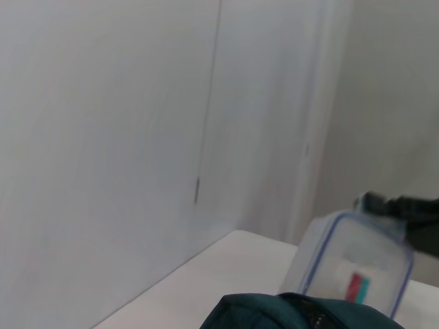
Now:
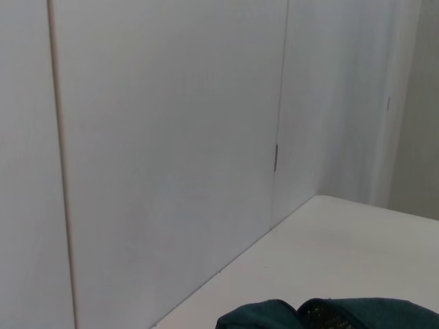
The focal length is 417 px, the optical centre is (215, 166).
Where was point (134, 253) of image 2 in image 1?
[42, 277]
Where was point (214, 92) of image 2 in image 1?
[138, 126]
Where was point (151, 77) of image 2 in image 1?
[75, 106]
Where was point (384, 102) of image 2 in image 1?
[303, 147]
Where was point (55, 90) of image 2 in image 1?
out of view
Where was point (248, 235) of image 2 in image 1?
[164, 265]
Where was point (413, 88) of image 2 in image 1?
[331, 137]
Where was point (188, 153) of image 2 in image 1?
[108, 181]
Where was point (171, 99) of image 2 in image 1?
[94, 129]
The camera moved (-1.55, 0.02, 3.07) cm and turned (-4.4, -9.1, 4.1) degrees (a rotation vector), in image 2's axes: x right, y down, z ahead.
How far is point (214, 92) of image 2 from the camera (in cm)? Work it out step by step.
In image 1: (138, 126)
Lens distortion: small
Corrected for the turn = (138, 126) rotated by (4.4, 9.1, -4.1) degrees = (201, 98)
Shift in x = 201 − 214 = -13 px
Pixels from centre = 201 − 215 = -14 px
Depth = (focal length × move right − pixels from centre × move ahead) ÷ shift = (417 × (-1.55) − (-14) × 3.07) ÷ (-13) = (-646.35 − (-42.98)) ÷ (-13) = -603.37 ÷ (-13) = 46.4 cm
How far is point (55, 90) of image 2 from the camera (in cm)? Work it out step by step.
In image 1: out of view, so can't triangulate
Depth ≈ 29.6 cm
